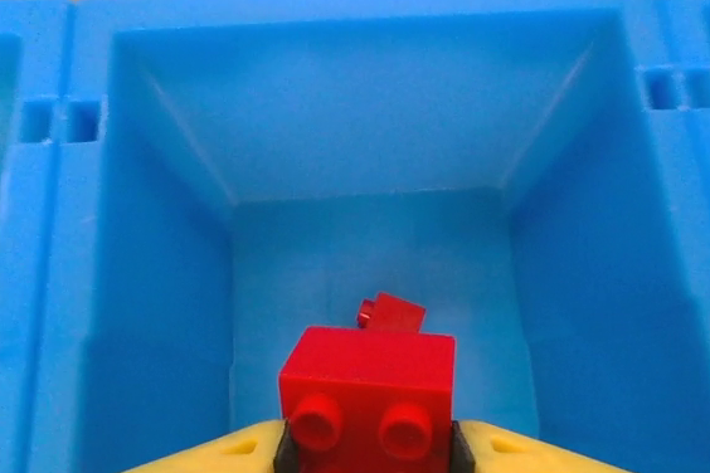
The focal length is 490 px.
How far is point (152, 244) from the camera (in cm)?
13.8
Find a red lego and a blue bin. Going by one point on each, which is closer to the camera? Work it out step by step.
Red lego: pixel (366, 395), depth ≈ 8.4 cm
Blue bin: pixel (14, 35), depth ≈ 12.1 cm
Comparison: 8.4 < 12.1
Closer: red lego
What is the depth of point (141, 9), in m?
0.12
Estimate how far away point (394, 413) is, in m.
0.08
